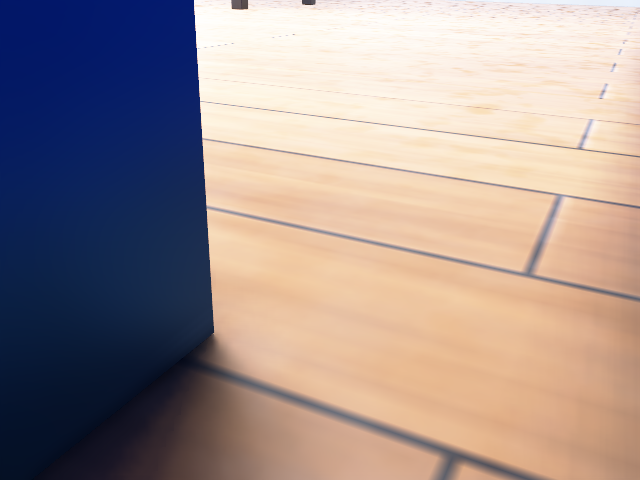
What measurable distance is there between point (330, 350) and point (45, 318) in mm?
102

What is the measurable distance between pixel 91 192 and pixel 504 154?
380mm

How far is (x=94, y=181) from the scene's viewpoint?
0.163m

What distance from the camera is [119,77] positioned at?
16.4cm

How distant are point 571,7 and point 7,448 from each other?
137.71 inches

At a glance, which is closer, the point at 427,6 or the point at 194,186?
the point at 194,186

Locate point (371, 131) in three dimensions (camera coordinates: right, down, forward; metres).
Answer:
(0.046, -0.097, 0.539)

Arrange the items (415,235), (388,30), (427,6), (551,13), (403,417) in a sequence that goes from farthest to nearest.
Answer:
(427,6) → (551,13) → (388,30) → (415,235) → (403,417)

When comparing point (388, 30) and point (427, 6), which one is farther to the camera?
point (427, 6)

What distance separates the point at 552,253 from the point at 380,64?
2.317ft

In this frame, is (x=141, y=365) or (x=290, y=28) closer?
(x=141, y=365)

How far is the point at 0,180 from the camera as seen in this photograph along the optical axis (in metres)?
0.137

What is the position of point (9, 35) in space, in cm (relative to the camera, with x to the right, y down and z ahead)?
(-6.8, -4.5, 13.2)

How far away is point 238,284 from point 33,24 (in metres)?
0.151

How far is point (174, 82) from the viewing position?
0.184m

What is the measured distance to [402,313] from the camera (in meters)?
0.248

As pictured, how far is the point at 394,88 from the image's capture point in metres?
0.749

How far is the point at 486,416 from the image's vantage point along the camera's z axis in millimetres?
191

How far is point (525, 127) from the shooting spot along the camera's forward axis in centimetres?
56.5

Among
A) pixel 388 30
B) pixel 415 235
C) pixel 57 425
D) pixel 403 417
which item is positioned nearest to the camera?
pixel 57 425

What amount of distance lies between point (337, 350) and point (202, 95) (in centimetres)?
52.2

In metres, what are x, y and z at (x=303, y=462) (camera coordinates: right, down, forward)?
(-0.005, 0.063, 0.171)

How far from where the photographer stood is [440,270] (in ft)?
0.936
